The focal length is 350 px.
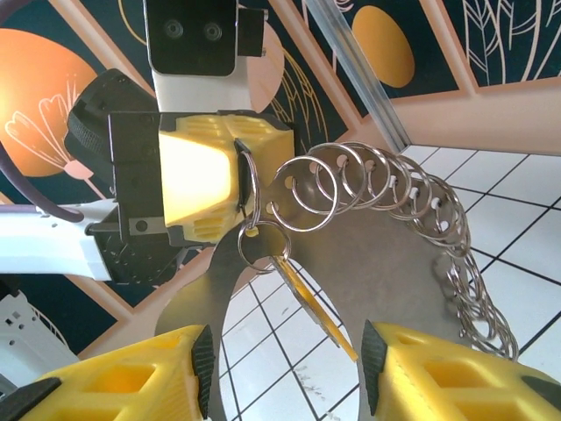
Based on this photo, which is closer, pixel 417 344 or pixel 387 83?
pixel 417 344

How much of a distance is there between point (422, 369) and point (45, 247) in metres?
0.33

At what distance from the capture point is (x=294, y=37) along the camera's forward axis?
2.476ft

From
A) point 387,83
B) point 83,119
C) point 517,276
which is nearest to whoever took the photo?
point 83,119

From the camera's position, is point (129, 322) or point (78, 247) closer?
point (78, 247)

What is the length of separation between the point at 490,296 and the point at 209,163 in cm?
40.9

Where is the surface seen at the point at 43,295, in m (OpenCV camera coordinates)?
(-0.499, 0.170, 0.722)

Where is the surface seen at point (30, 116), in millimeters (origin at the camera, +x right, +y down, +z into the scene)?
(-469, -184, 643)

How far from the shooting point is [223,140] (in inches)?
4.64

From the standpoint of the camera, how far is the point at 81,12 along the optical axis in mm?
631

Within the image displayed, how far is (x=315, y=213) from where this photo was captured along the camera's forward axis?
0.13 metres

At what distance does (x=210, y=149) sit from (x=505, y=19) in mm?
539

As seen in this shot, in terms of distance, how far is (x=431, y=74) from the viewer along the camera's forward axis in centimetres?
64.4

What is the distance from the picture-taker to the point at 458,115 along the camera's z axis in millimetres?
660

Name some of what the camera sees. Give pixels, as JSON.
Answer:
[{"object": "key", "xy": [309, 305]}]

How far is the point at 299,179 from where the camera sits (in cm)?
12.6

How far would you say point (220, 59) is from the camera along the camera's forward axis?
0.17 m

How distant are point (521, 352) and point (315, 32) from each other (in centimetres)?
70.5
